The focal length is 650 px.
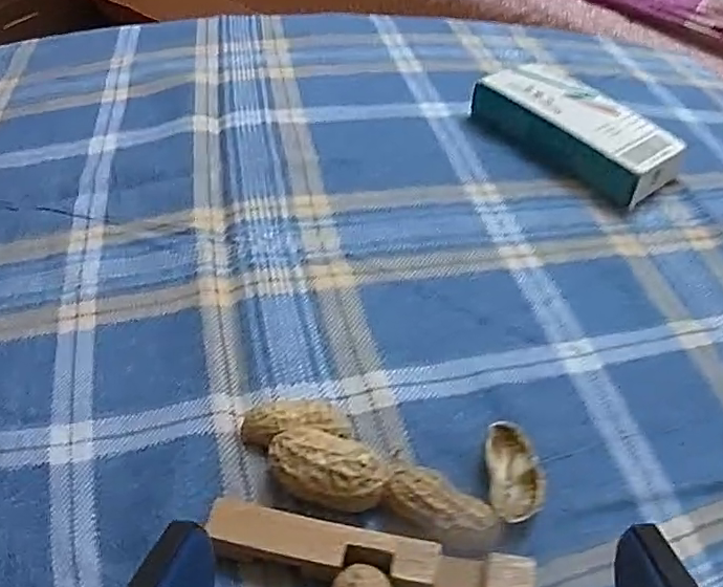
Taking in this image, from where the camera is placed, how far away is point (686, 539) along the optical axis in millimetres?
148

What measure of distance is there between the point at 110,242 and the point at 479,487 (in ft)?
0.494

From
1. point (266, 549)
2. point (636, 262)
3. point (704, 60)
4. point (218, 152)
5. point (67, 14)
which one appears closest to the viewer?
point (266, 549)

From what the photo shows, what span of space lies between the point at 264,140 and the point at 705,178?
0.676 feet

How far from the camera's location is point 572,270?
0.724 ft

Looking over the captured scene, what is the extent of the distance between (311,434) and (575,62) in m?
0.306

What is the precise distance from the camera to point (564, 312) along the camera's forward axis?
0.676 feet

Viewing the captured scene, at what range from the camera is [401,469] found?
0.500 ft

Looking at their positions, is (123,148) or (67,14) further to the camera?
(67,14)

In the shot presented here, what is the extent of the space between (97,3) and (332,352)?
164.1 cm

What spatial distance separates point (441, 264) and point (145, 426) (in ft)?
0.363

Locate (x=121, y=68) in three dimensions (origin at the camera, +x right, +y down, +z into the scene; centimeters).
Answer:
(-13.0, -12.3, 31.7)

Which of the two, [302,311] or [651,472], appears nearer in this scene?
[651,472]

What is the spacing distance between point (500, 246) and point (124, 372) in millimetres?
135

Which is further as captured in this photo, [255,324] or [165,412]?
[255,324]

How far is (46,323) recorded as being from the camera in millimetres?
190

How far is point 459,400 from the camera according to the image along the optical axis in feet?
0.583

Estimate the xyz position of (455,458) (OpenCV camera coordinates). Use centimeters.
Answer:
(2.4, 4.3, 16.4)

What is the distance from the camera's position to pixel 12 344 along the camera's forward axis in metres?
0.184

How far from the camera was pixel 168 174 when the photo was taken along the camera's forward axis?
0.813ft

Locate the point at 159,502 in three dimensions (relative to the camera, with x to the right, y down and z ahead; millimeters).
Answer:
(-52, 51, 151)

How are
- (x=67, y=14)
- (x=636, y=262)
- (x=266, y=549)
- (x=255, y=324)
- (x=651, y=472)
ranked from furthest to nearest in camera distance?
1. (x=67, y=14)
2. (x=636, y=262)
3. (x=255, y=324)
4. (x=651, y=472)
5. (x=266, y=549)

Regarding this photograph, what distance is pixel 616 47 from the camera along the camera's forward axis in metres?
0.392
